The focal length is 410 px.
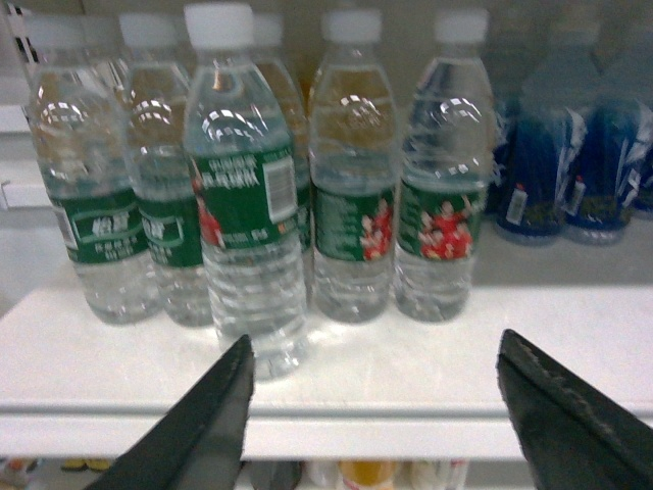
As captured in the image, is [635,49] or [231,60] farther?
[635,49]

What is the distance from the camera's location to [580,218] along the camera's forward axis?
0.442m

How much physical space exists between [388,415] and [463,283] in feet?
0.396

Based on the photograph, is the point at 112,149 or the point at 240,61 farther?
the point at 112,149

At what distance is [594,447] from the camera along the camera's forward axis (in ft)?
0.220

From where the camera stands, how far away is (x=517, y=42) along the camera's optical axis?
1.318 ft

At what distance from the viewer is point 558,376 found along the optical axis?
0.268ft

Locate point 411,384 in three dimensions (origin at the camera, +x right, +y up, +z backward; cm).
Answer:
(5.5, -9.0, -28.3)

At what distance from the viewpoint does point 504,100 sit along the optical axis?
1.370 ft

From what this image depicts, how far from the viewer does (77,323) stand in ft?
1.123

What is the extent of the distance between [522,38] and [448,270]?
0.266 m

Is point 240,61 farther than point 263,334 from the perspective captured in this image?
No

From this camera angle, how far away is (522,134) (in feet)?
1.346

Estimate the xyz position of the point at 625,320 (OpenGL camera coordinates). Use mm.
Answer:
(244, -54, -337)

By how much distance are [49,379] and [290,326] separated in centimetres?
18.0

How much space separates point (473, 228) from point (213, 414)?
25.7 centimetres

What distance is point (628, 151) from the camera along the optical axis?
15.52 inches

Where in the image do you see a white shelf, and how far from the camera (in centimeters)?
[428,374], 29.1 centimeters
